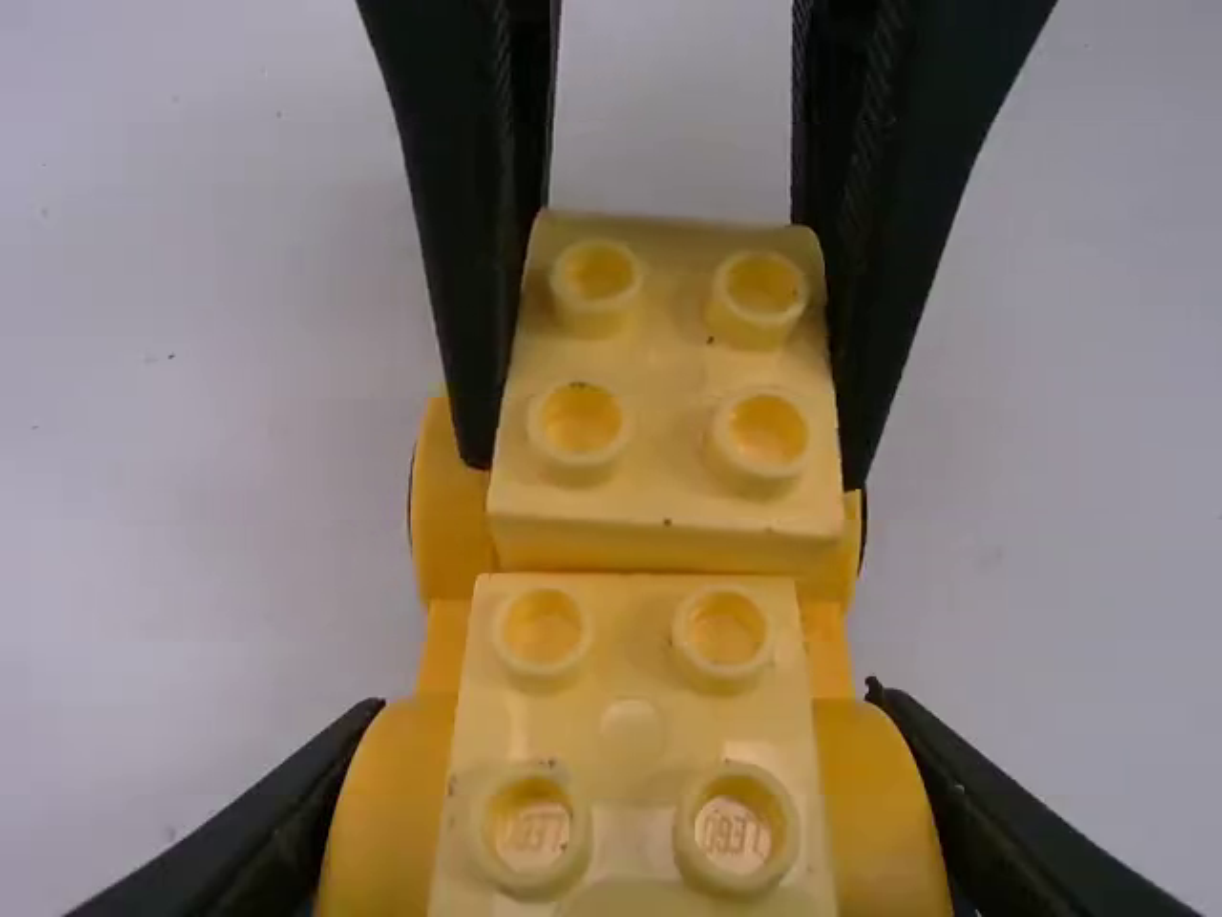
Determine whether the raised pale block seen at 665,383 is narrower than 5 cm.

yes

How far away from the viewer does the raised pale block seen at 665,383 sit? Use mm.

72 mm or so.

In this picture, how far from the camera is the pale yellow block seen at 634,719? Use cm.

The camera is 6.2 cm from the pale yellow block seen at 634,719.

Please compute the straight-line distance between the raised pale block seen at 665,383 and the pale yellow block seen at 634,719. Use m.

About 0.031 m.

